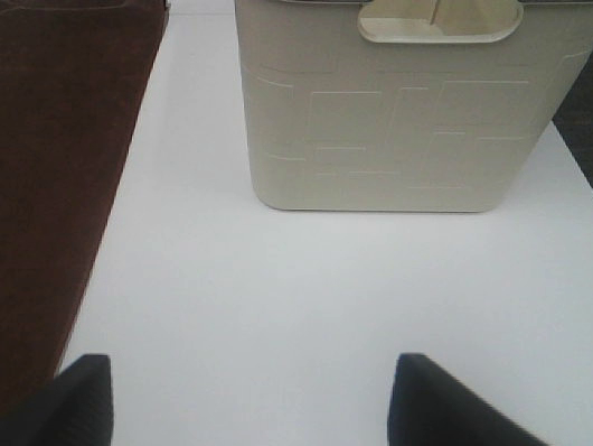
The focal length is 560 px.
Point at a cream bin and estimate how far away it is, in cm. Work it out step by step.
Location: (396, 111)
Edges: (244, 106), (558, 106)
Apparent size = 558 - 244 = 314 px
Actual size ≈ 21.0 cm
Distance from the camera = focal length · actual size / apparent size = 560 · 21.0 / 314 = 37.5 cm
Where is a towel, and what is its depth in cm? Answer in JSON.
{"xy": [6, 203], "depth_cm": 47.6}
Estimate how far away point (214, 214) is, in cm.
47.1
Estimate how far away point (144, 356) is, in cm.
39.0
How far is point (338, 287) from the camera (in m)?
0.426
